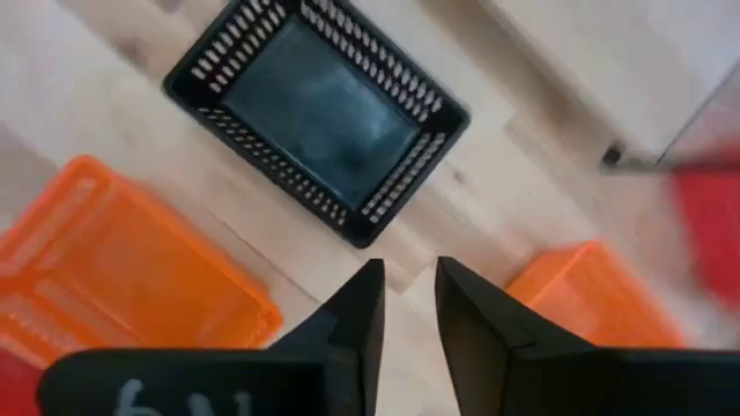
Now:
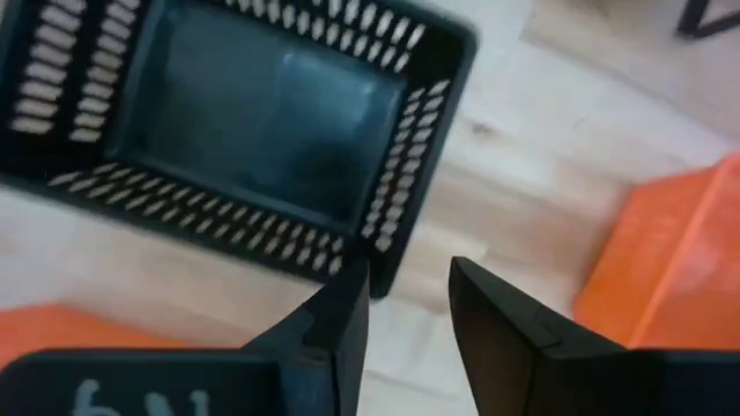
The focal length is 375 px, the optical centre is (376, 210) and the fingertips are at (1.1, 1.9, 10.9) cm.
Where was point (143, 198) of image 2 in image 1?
[240, 138]
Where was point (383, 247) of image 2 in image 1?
[374, 221]
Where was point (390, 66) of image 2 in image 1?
[416, 116]
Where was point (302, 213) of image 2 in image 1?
[326, 184]
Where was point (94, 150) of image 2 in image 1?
[216, 98]
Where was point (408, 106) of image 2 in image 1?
[417, 146]
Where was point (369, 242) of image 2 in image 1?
[365, 217]
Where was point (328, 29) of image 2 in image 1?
[386, 80]
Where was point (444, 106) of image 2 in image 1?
[437, 152]
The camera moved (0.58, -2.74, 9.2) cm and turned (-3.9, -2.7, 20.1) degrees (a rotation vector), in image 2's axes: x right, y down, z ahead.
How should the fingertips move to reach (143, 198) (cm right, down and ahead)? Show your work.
In image 1: (240, 138)
Lens distortion: small
Without the rotation = (240, 138) rotated by (3.9, 2.7, -20.1) degrees = (237, 161)
Disparity in x = 237 - 143 = 94 px
Pixels from centre = 237 - 376 = -139 px
Depth = (focal length * move right - pixels from centre * move ahead) / disparity = (375 * 0.58 - (-139) * 9.2) / 94 = (217.5 - (-1278.8)) / 94 = 1496.3 / 94 = 15.9 cm
Right of the camera = (x - centre x) * depth / focal length = (143 - 376) * 15.9 / 375 = -9.9 cm
Down from the camera = (y - centre y) * depth / focal length = (198 - 210) * 15.9 / 375 = -0.5 cm
Offset = (right, down, depth) - fingertips = (-9.9, -0.5, 15.9) - (1.1, 1.9, 10.9) = (-11.0, -2.4, 5.0) cm
Between the fingers? no
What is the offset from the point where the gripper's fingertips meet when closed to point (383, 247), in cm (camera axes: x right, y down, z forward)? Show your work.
In image 1: (374, 221)
Lens distortion: small
Without the rotation = (374, 221) rotated by (3.9, 2.7, -20.1) degrees = (391, 193)
Disparity in y = 193 - 247 = -54 px
Pixels from centre = 193 - 210 = -17 px
Depth = (focal length * move down - pixels from centre * move ahead) / disparity = (375 * (-2.74) - (-17) * 9.2) / (-54) = (-1027.5 - (-156.4)) / (-54) = -871.1 / (-54) = 16.1 cm
Right of the camera = (x - centre x) * depth / focal length = (383 - 376) * 16.1 / 375 = 0.3 cm
Down from the camera = (y - centre y) * depth / focal length = (247 - 210) * 16.1 / 375 = 1.6 cm
Offset = (right, down, depth) - fingertips = (0.3, 1.6, 16.1) - (1.1, 1.9, 10.9) = (-0.8, -0.3, 5.2) cm
Between the fingers? no
